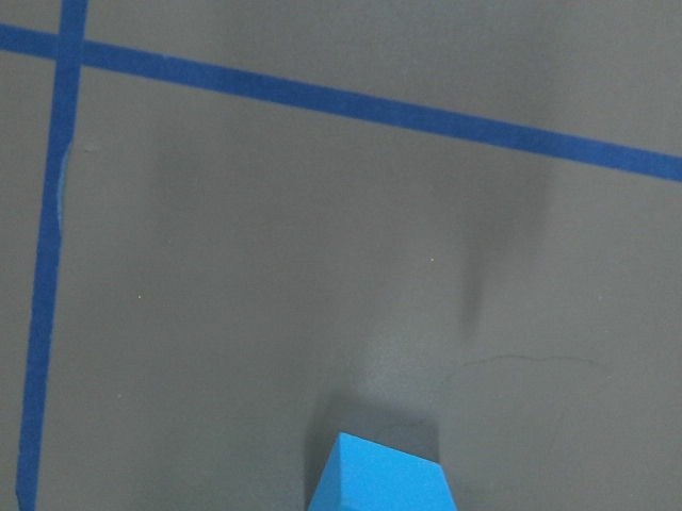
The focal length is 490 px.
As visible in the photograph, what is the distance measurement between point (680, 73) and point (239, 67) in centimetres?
18.2

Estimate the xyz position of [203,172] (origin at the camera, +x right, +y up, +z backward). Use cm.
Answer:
(-5.8, 3.4, -20.6)

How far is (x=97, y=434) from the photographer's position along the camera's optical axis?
0.225 metres

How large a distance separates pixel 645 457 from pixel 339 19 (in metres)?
0.242

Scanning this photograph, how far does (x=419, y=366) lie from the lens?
0.222m

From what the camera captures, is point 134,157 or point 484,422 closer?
point 134,157

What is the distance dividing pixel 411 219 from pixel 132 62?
0.131 meters

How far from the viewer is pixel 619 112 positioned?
0.205 meters

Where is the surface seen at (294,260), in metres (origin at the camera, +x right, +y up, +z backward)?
(-0.020, -0.003, -0.213)

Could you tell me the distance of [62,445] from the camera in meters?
0.226

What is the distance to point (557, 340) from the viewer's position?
22.1 centimetres

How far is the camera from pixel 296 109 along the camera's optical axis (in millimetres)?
202

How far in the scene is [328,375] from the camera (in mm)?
222

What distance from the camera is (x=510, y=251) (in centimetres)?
21.4

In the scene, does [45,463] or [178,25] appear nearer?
[178,25]

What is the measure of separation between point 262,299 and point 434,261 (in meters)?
0.077

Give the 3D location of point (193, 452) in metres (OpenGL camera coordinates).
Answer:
(-0.068, -0.092, -0.227)

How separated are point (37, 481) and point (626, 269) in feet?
0.938

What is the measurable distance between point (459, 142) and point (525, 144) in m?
0.028

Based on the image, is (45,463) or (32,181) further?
(45,463)

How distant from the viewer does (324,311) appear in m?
0.217
